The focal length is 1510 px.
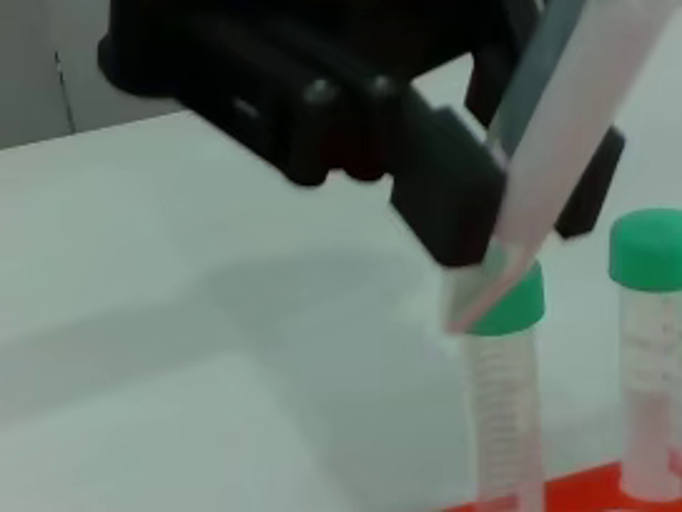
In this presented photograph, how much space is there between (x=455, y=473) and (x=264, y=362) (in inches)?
4.12

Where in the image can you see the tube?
(600, 33)

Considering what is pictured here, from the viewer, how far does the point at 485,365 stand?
0.330 m

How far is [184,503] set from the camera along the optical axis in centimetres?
48.2

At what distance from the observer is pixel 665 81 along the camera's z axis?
78.2 cm

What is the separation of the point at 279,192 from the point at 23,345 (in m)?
0.162

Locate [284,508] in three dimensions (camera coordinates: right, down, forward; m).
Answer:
(-0.018, 0.079, 0.474)

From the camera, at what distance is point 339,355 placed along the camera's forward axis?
0.560 m

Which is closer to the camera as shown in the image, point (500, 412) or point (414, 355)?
point (500, 412)

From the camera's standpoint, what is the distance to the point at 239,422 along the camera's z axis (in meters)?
0.524

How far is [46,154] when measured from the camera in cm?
77.6

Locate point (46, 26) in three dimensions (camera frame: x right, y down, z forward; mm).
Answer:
(-393, -306, 2043)

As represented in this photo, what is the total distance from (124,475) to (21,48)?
5.360 ft

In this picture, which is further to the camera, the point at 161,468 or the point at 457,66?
the point at 457,66

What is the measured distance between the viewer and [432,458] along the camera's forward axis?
491 millimetres

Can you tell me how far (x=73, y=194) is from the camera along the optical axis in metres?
0.727

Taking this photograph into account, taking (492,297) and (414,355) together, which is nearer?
(492,297)

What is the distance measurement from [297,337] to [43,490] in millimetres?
122
